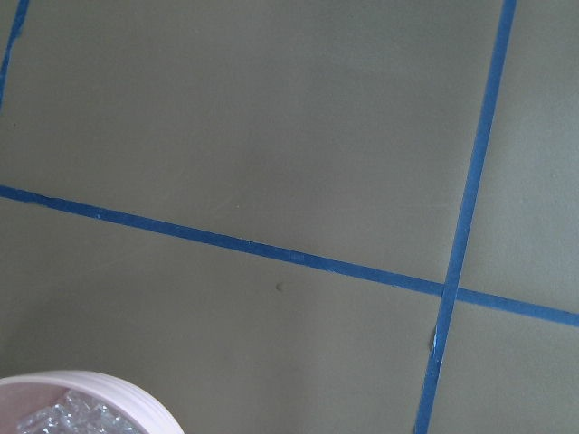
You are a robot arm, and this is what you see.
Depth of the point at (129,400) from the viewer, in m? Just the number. 0.257
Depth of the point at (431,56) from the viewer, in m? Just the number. 0.336
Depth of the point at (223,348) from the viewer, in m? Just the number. 0.334
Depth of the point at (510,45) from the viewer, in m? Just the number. 0.333
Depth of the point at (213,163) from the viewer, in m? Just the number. 0.342
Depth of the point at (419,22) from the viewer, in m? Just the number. 0.338
